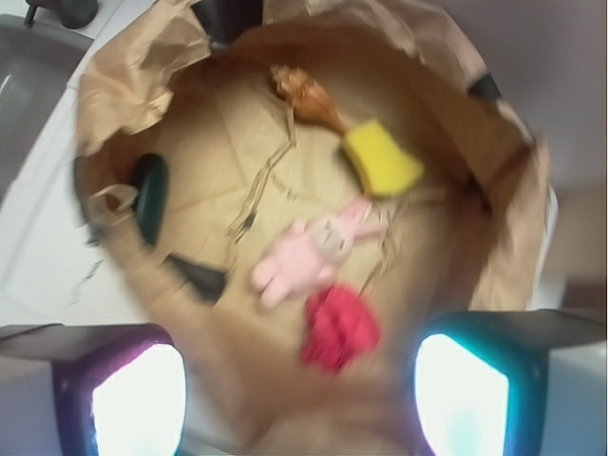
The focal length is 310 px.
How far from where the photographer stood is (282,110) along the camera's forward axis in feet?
0.82

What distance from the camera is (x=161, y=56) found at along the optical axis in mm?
178

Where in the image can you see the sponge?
[381, 160]

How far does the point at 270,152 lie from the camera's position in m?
0.25

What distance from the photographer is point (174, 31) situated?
0.18 meters

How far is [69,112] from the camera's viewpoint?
0.887 ft

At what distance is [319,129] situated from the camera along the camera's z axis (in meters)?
0.26
